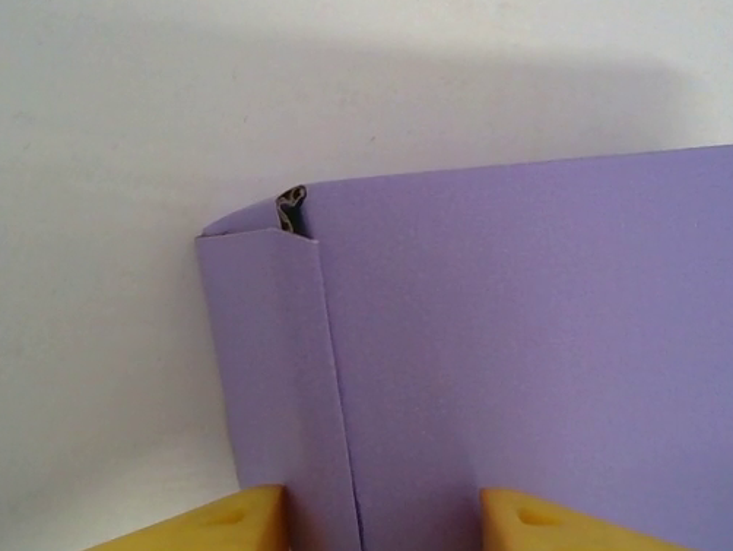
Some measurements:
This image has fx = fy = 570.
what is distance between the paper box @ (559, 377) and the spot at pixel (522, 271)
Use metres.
0.019 m
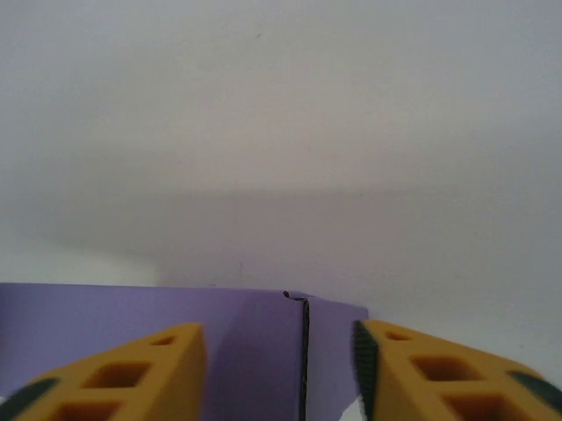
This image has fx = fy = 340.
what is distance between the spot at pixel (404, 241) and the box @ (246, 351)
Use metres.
0.125 m
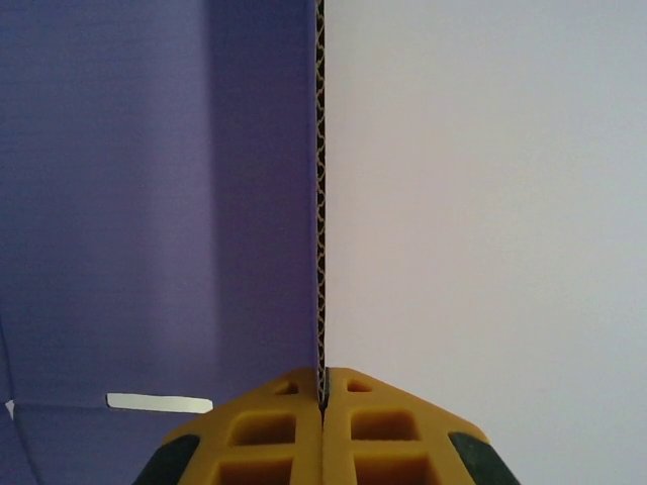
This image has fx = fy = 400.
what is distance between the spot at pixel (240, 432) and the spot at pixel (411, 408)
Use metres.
0.031 m
